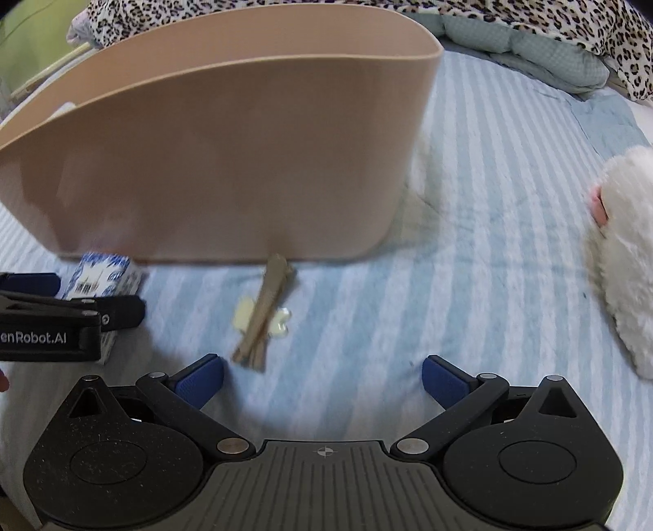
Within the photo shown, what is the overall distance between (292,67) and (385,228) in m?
0.102

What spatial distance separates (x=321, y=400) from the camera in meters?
0.135

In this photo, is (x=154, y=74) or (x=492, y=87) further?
(x=492, y=87)

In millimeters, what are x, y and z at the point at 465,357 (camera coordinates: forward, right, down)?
(144, 73, 37)

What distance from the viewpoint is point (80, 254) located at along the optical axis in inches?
6.52

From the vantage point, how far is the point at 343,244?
156 mm

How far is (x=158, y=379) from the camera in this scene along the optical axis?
8.6cm

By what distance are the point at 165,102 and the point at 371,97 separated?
0.220ft

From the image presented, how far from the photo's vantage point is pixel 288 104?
8.3 centimetres

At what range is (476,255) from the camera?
175 millimetres

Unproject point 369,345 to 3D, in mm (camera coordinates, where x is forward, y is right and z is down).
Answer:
(149, 22, 29)

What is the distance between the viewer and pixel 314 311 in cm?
15.7

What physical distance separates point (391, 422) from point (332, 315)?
62 mm

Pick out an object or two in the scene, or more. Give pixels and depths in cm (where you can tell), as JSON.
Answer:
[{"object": "bed cover", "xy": [489, 204], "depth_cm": 19.7}, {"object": "beige hair clip", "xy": [263, 314], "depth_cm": 15.3}, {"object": "green-grey pillow", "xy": [532, 57]}, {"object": "white fluffy plush toy", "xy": [624, 253]}]

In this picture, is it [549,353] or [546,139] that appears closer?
[549,353]

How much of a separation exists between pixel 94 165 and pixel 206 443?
0.118 meters

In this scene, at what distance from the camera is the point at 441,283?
6.52 inches
